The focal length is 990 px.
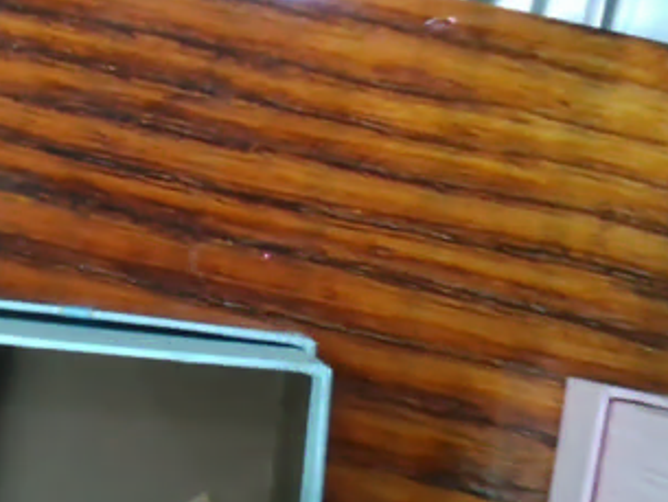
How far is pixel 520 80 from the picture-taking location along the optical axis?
1.099ft

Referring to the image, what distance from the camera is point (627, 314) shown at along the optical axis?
338 millimetres

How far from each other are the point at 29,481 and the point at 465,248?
16.0 cm

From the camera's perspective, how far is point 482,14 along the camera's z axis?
33.4cm

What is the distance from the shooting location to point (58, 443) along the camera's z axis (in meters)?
0.306

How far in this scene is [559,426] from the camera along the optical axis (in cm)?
33.4

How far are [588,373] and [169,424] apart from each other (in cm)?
13.7

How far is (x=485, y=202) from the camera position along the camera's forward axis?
13.11 inches

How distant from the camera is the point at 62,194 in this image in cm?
31.5

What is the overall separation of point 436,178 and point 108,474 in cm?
14.3

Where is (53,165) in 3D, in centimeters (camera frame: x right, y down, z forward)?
(-9.1, -2.8, 31.5)

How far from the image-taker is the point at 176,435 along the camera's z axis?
0.311 m

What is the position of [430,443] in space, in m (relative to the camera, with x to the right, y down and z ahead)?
(0.031, 0.063, 0.329)

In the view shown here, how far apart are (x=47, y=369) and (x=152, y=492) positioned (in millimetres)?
52

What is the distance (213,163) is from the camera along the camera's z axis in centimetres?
32.2

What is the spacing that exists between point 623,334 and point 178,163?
0.510 ft

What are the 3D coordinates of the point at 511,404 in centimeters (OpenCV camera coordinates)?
(5.7, 5.0, 33.2)

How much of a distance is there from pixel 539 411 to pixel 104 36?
188mm

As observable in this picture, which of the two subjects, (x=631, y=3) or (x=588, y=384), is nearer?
(x=588, y=384)

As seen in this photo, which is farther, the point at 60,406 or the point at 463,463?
the point at 463,463
